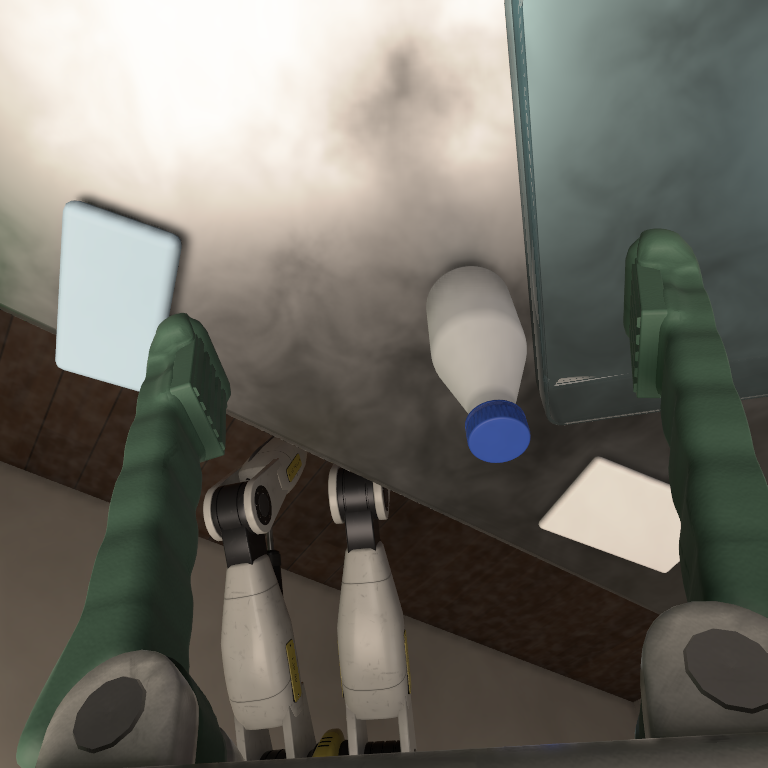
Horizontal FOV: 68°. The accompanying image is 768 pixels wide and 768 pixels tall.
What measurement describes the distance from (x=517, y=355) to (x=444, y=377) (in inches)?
1.64

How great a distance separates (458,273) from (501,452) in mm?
133

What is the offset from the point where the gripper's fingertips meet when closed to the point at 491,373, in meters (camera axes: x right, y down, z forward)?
(0.047, 0.015, 0.113)

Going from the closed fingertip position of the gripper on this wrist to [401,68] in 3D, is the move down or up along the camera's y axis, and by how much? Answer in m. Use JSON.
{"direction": "up", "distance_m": 0.148}

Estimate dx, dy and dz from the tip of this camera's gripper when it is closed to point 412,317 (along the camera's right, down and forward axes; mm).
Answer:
(11, -26, 214)

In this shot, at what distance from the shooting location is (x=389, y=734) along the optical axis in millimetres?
1682

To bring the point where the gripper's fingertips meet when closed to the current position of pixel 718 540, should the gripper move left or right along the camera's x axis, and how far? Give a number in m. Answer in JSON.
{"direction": "right", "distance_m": 0.039}

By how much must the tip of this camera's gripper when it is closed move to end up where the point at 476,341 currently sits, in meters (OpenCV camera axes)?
(0.041, -0.003, 0.127)

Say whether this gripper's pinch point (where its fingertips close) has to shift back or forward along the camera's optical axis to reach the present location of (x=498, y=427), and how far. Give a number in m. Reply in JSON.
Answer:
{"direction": "forward", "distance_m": 0.089}

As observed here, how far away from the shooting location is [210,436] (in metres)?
0.154

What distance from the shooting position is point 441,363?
31.8 centimetres

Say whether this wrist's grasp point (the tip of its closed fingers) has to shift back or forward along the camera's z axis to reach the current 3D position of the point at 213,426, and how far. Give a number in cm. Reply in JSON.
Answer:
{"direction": "back", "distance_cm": 2.0}

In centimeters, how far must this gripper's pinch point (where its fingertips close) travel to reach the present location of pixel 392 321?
21.8

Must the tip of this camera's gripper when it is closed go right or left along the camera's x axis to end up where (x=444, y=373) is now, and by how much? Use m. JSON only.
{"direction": "right", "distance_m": 0.025}

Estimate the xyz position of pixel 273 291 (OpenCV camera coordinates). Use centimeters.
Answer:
(-7.4, -6.2, 37.9)

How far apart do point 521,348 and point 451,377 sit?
1.70 inches

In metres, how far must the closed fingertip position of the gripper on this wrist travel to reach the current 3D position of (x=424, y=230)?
0.194

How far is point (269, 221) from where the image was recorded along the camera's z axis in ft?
1.149

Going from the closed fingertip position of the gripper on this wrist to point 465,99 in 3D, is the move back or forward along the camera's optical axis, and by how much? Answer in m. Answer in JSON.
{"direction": "forward", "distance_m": 0.133}

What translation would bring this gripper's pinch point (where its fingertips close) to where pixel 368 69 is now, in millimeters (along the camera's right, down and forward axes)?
(-17, -147, 125)
